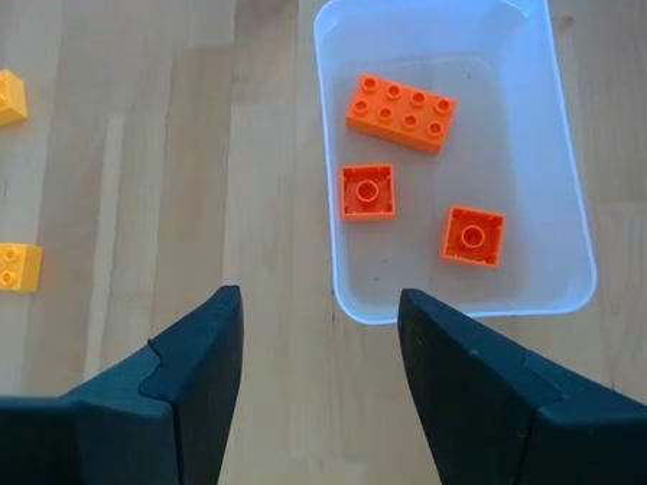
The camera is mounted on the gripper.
How far should the hand move laterally to line up with the eight-stud orange block @ 396,111?
A) 0.065 metres left B) 0.065 metres right
Answer:
B) 0.065 metres right
Which way should I jog the tool to line it up with the four-stud red-orange block @ 367,181, left or right?
A) right B) left
Answer:
A) right
Along the direction of approach, how far does the four-stud red-orange block @ 367,181 lie ahead of the tips?
A) 0.104 metres B) 0.193 metres C) 0.057 metres
Answer:
B) 0.193 metres
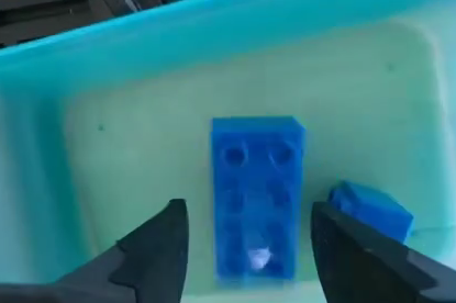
How far should the hand move laterally to line up with the blue block @ 255,143?
Answer:
0.005 metres right
Along the direction of approach, how far does the blue block @ 255,143 lie ahead of the tips?
A) 0.016 metres B) 0.008 metres C) 0.032 metres
Answer:
C) 0.032 metres
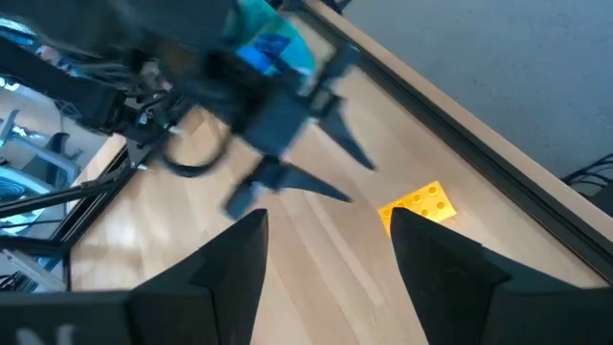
How far should the hand move laterally to line up with the yellow studded block?
A) 0.105 metres left B) 0.105 metres right
Answer:
B) 0.105 metres right
Along the direction of approach, how far does the yellow studded block lie ahead of the tips?
A) 0.547 metres B) 0.102 metres C) 0.312 metres D) 0.179 metres
Answer:
D) 0.179 metres
